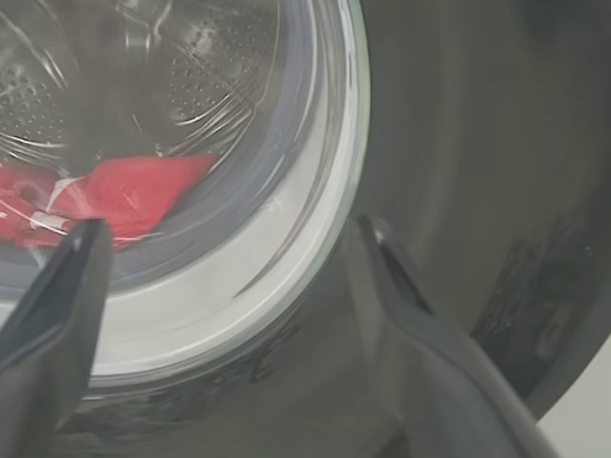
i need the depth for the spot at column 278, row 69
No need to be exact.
35 cm

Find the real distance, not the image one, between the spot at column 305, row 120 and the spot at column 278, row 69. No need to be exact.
3 cm

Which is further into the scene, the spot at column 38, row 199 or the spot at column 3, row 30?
The spot at column 38, row 199

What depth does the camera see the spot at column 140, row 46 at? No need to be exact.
36 cm

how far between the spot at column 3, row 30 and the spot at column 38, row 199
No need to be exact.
12 cm

